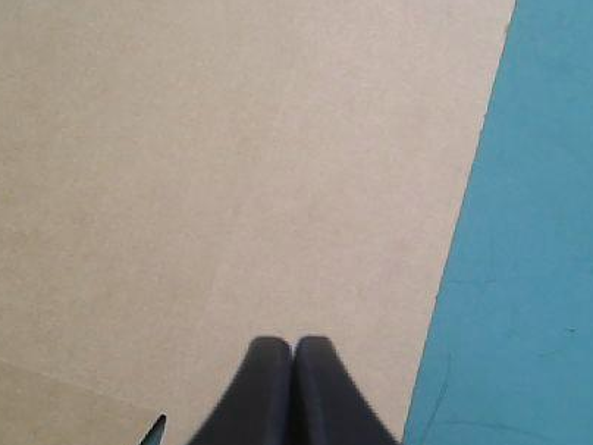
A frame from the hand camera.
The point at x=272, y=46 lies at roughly 14.8 inches from the camera.
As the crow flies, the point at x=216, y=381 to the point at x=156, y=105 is 5.6 inches.
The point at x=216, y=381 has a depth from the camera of 12.7 inches.
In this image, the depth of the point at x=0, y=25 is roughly 14.9 inches.
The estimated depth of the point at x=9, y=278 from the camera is 13.3 inches.
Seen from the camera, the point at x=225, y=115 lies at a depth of 14.3 inches.
